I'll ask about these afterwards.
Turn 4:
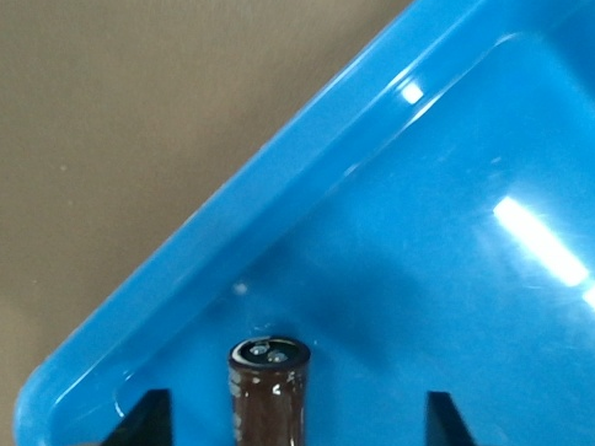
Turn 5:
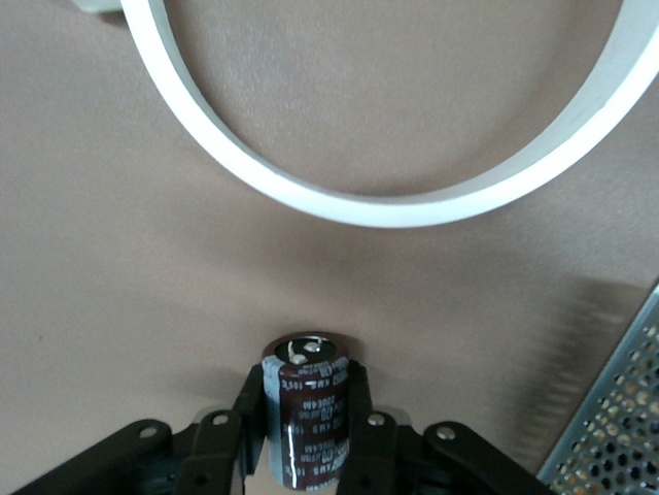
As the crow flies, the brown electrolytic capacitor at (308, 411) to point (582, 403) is four inches.
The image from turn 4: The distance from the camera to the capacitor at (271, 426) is six inches.
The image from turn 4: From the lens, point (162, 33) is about seven inches away.
